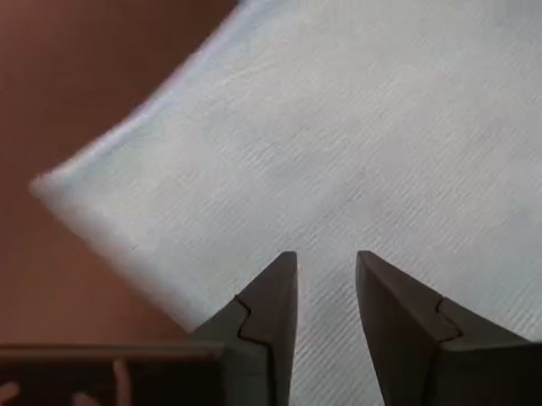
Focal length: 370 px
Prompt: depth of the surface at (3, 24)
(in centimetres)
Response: about 14.2 cm

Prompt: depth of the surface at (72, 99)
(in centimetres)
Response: about 13.7 cm

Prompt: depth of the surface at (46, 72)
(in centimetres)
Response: about 13.9 cm

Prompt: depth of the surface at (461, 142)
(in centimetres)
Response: about 12.7 cm

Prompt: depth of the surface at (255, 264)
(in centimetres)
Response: about 12.4 cm

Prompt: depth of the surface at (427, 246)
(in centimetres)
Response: about 12.0 cm

